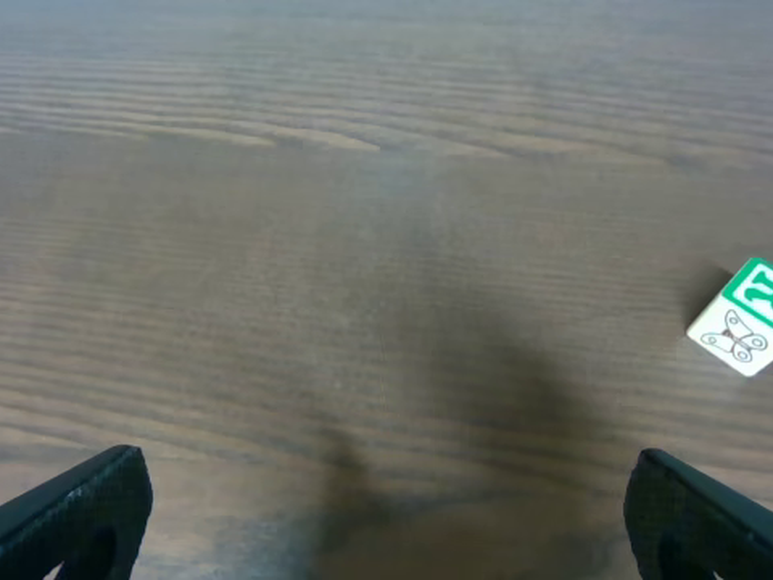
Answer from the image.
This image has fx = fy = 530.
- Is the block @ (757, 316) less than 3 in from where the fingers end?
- No
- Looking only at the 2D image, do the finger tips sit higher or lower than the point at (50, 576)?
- Higher
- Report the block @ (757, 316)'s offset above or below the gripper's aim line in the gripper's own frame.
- 0.9 in down
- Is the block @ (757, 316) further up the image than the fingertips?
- Yes
